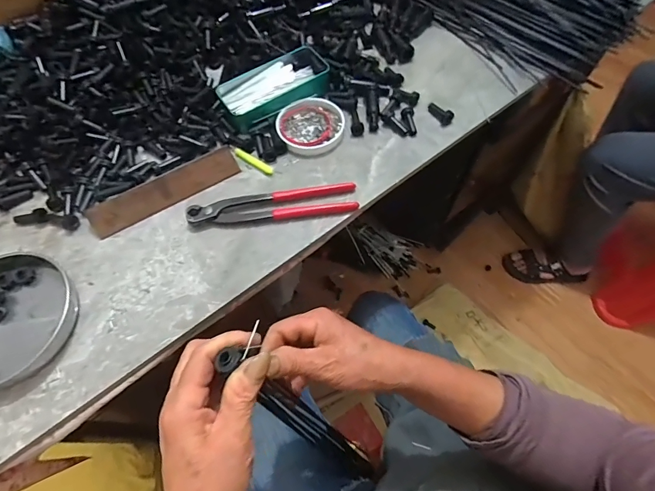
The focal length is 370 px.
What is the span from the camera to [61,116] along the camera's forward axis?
0.51 m

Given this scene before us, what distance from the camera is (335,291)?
1271mm

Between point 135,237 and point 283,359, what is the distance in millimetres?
260

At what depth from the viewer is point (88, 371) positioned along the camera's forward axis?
375 mm

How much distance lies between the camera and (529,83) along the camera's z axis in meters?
0.55

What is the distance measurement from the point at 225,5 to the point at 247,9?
0.05 m

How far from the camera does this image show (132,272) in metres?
0.42

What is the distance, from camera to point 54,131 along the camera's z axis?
0.50 meters

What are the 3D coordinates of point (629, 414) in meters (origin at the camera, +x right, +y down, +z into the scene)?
(0.908, 0.509, 1.123)

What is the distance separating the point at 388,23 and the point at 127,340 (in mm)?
595

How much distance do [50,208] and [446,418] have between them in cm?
50.8

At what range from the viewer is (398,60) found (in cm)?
57.7

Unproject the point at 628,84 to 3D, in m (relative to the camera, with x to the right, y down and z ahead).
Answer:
(1.036, -0.555, 1.286)

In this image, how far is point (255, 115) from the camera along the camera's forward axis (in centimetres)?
51.6

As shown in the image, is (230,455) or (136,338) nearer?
(230,455)

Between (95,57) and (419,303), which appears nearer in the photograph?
(95,57)

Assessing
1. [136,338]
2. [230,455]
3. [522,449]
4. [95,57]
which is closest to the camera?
[230,455]

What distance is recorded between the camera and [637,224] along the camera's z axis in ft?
3.46

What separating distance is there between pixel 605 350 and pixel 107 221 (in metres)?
1.42

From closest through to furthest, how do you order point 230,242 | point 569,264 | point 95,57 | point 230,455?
point 230,455, point 230,242, point 95,57, point 569,264

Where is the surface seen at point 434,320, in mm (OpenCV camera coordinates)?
(343, 241, 1203)

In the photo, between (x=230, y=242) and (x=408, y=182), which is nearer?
(x=230, y=242)

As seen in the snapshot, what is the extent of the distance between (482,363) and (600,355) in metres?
0.38
